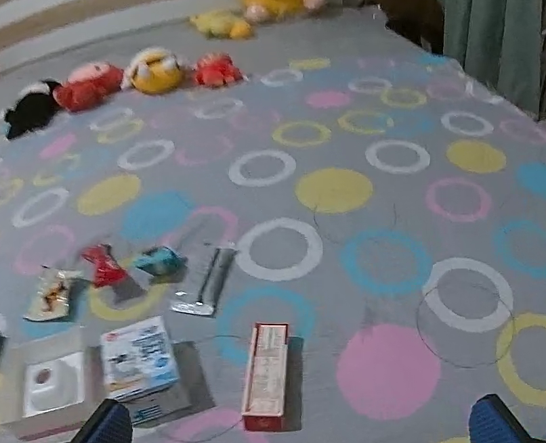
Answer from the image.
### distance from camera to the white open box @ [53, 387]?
33.0 cm

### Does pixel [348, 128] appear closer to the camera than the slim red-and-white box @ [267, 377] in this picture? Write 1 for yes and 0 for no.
0

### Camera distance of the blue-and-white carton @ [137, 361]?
32.9 cm

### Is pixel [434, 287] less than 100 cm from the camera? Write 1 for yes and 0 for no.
1

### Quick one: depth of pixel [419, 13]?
148.4 cm

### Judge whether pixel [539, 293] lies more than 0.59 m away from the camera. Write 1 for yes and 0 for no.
0

